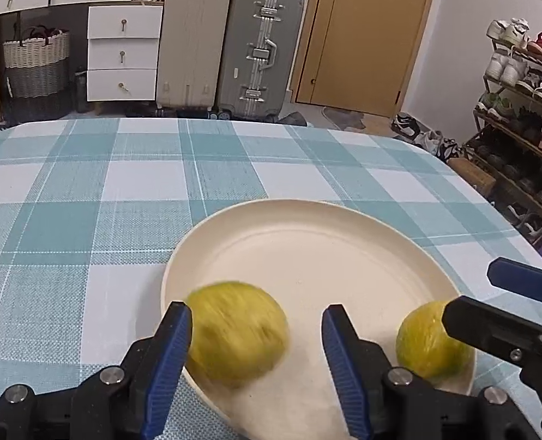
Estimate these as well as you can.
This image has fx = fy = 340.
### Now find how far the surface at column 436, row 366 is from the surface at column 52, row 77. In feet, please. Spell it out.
Seven feet.

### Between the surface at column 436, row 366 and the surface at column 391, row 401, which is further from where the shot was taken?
The surface at column 436, row 366.

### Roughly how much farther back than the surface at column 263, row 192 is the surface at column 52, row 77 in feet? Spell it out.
Four feet.

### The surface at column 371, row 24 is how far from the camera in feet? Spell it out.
Seven feet.

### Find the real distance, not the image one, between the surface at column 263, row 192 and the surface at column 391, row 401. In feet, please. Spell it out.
One foot.

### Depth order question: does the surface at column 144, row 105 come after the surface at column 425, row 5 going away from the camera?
No.

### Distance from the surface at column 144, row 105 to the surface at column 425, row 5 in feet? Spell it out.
Eight feet.

